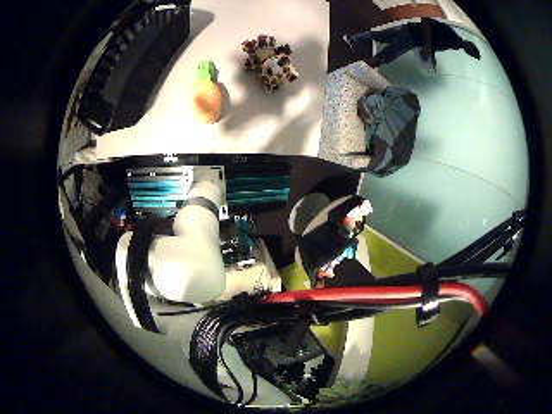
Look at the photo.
Question: For this image, determine the depth of the point at (351,116). Report lengths in m. Round it. Answer in a sentence.
Answer: That's 0.9 meters.

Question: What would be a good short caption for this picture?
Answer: Fisheye view of a robot arm beside a white table

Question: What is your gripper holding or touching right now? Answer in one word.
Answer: Nothing

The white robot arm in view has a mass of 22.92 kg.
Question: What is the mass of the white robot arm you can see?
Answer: 22.92 kg

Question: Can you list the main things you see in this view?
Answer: I see a pineapple-shaped object, a spotted brown and cream object, a white surface, a white robot arm, a red cable, black cables and a crumpled grey-blue cloth-like item.

